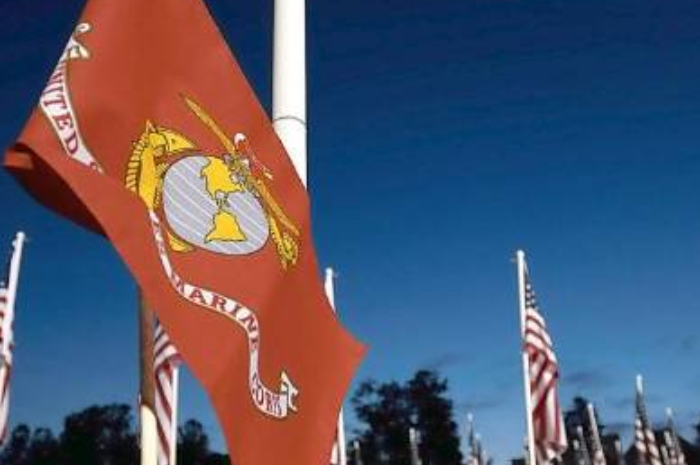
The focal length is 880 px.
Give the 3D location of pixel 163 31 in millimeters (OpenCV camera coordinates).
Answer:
(-729, -783, 3429)

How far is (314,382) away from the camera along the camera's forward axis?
357 centimetres

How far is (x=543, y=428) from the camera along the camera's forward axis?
56.4 feet

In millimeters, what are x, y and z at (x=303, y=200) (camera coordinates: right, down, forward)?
(-215, -146, 4084)

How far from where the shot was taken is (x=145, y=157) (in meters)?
2.98

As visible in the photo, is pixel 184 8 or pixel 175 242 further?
pixel 184 8

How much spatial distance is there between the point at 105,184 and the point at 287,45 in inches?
81.4

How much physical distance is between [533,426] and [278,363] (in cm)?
1497

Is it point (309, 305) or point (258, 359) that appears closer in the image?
point (258, 359)

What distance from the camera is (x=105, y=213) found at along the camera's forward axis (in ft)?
8.39

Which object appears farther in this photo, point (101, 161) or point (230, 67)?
point (230, 67)

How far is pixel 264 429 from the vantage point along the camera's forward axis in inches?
119

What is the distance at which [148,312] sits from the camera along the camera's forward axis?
9.93ft

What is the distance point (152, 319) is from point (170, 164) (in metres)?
0.55

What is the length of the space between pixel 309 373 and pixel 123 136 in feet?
4.09

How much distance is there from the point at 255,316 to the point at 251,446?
486 millimetres

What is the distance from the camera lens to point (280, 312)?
11.2ft

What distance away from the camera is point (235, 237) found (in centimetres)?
328

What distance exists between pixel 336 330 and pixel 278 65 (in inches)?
56.0

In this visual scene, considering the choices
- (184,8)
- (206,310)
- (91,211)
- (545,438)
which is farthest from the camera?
(545,438)

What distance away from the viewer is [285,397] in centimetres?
326

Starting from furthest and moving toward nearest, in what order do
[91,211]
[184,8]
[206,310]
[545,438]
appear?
1. [545,438]
2. [184,8]
3. [206,310]
4. [91,211]

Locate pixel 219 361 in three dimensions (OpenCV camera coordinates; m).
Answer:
(-0.43, 0.42, 2.86)
